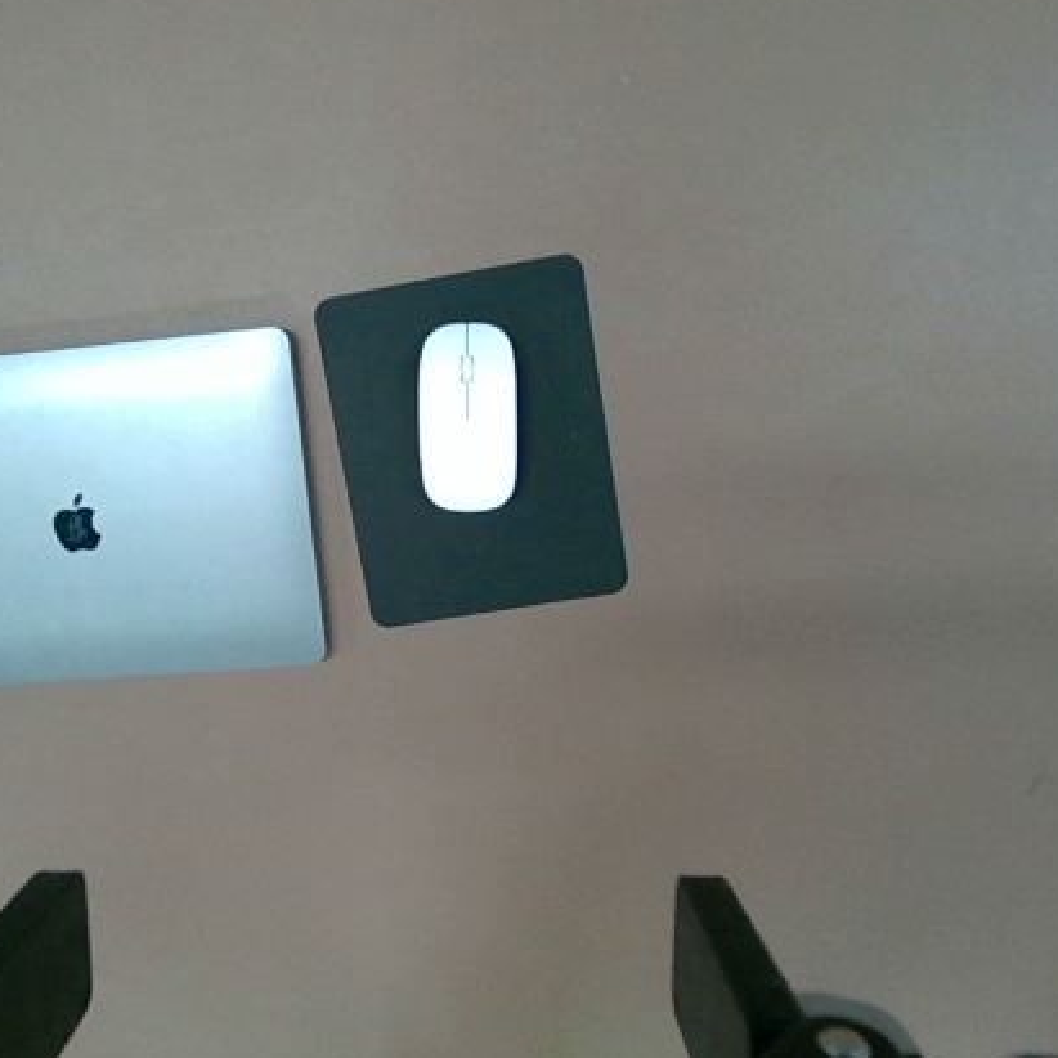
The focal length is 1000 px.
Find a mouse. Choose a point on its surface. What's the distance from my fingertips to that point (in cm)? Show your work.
Where the fingertips would meet: at (380, 926), depth ≈ 16.4 cm
Mouse: at (467, 364), depth ≈ 58.8 cm
Forward = object depth - fingertip depth = 58.8 - 16.4 = 42.4 cm
Right of the fingertips ≈ 2.4 cm
Down from the fingertips ≈ -17.1 cm
Straight-line distance = sqrt(forward^2 + right^2 + down^2) = sqrt(42.4^2 + 2.4^2 + (-17.1)^2) = 45.8 cm
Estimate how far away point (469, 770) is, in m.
0.652
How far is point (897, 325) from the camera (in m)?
0.585
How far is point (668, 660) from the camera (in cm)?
63.1
